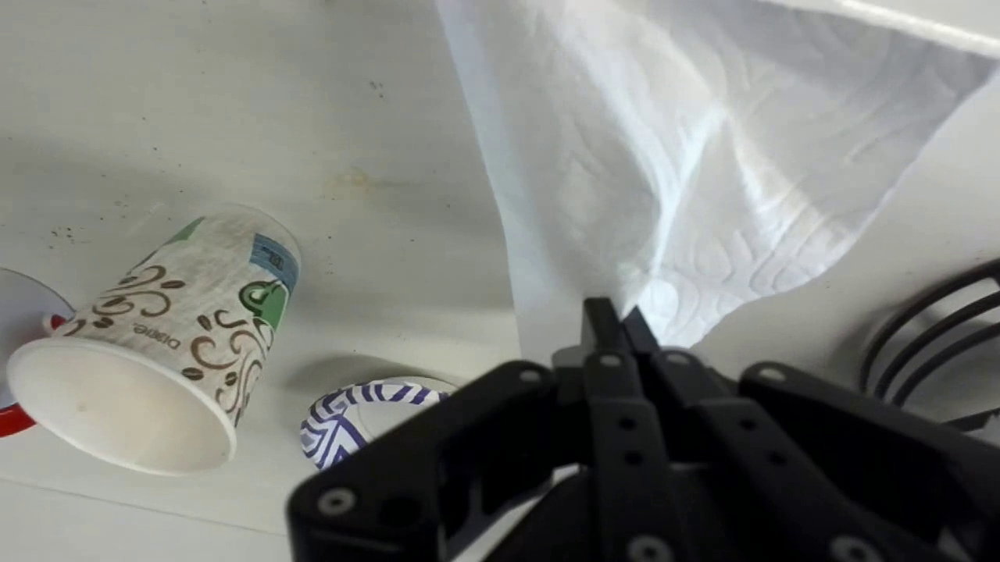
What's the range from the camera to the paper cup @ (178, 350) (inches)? 8.7 inches or so.
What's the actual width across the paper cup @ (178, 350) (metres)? Looks like 0.081 metres.
